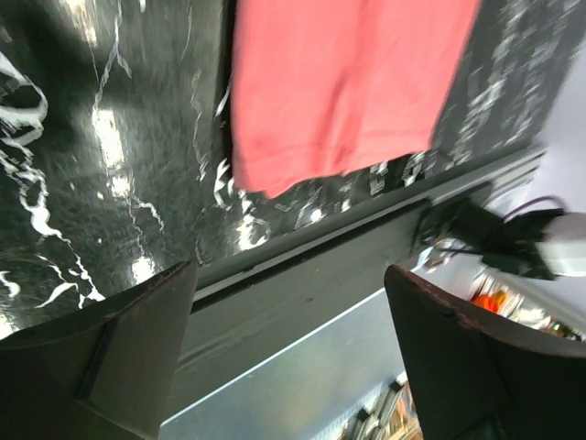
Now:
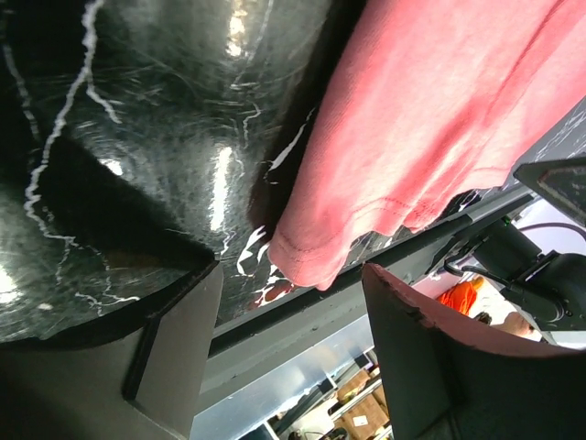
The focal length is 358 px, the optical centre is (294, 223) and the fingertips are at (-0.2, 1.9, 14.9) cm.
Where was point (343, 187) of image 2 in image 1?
[266, 124]
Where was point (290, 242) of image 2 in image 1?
[240, 160]
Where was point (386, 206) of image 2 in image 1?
[313, 151]
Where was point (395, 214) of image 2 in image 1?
[321, 156]
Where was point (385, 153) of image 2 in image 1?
[289, 103]
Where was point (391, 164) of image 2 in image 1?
[299, 114]
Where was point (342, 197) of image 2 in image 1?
[269, 132]
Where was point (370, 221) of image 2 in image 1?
[305, 163]
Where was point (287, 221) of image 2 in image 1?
[235, 147]
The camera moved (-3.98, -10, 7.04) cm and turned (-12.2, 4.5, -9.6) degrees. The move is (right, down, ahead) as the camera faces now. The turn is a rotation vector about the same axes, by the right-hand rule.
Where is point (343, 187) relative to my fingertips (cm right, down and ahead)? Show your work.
Same point in image 1: (266, 124)
Lens distortion: small
Without the rotation = (266, 124) rotated by (12.2, -4.5, 9.6) degrees = (259, 28)
Disparity in y = 28 - 187 = -159 px
Pixels from centre = 28 - 223 = -195 px
Depth = (focal length · move down - pixels from centre · move ahead) / disparity = (358 · (-10) - (-195) · 7.04) / (-159) = (-3580 - (-1372.8)) / (-159) = -2207.2 / (-159) = 13.9 cm
Right of the camera = (x - centre x) · depth / focal length = (343 - 294) · 13.9 / 358 = 1.9 cm
Down from the camera = (y - centre y) · depth / focal length = (187 - 223) · 13.9 / 358 = -1.4 cm
From the fingertips = (right, down, depth) - fingertips = (1.9, -1.4, 13.9) - (-0.2, 1.9, 14.9) = (2.1, -3.3, -1.0) cm
Is that point where the fingertips would close? no
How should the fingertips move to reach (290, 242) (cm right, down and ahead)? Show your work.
Same point in image 1: (240, 160)
Lens distortion: small
Without the rotation = (240, 160) rotated by (12.2, -4.5, 9.6) degrees = (225, 64)
Disparity in y = 64 - 242 = -178 px
Pixels from centre = 64 - 223 = -159 px
Depth = (focal length · move down - pixels from centre · move ahead) / disparity = (358 · (-10) - (-159) · 7.04) / (-178) = (-3580 - (-1119.36)) / (-178) = -2460.64 / (-178) = 13.8 cm
Right of the camera = (x - centre x) · depth / focal length = (290 - 294) · 13.8 / 358 = -0.2 cm
Down from the camera = (y - centre y) · depth / focal length = (242 - 223) · 13.8 / 358 = 0.7 cm
From the fingertips = (right, down, depth) - fingertips = (-0.2, 0.7, 13.8) - (-0.2, 1.9, 14.9) = (0.0, -1.2, -1.1) cm
Is that point where the fingertips would close? maybe
